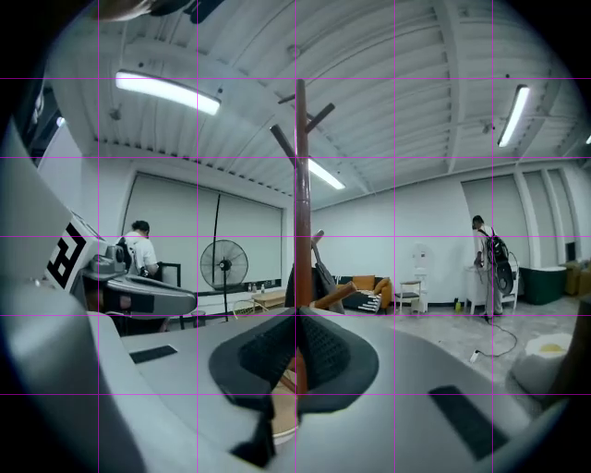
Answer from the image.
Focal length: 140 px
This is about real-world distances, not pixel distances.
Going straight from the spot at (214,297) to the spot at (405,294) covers 4.51 meters.
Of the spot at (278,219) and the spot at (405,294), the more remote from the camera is the spot at (278,219).
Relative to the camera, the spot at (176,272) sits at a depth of 1.90 meters.
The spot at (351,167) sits 3.06 meters from the camera.
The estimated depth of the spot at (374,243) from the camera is 3.92 meters.
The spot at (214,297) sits 3.06 meters from the camera.
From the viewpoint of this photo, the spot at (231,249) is 2.55 meters away.
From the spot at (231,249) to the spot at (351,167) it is 3.26 meters.
